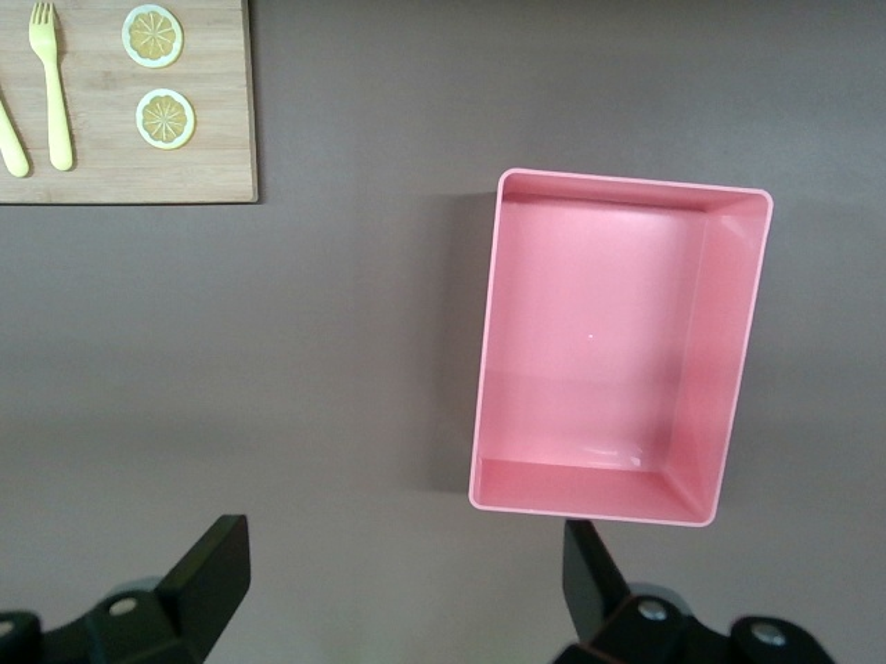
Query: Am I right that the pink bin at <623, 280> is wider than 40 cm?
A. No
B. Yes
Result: A
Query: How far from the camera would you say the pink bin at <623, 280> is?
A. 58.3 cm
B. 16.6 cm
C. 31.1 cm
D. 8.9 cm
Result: A
